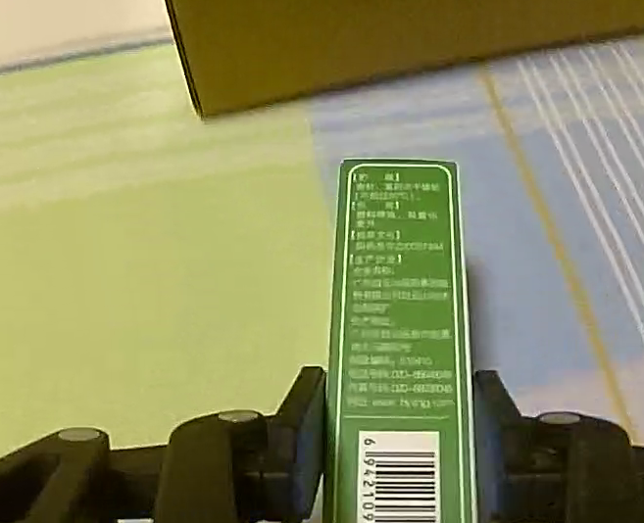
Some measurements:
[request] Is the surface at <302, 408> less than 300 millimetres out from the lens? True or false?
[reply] true
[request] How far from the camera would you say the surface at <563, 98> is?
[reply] 265 millimetres
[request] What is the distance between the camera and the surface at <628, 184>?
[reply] 243 millimetres
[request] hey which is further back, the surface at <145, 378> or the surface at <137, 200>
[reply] the surface at <137, 200>
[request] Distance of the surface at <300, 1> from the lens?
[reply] 227 millimetres
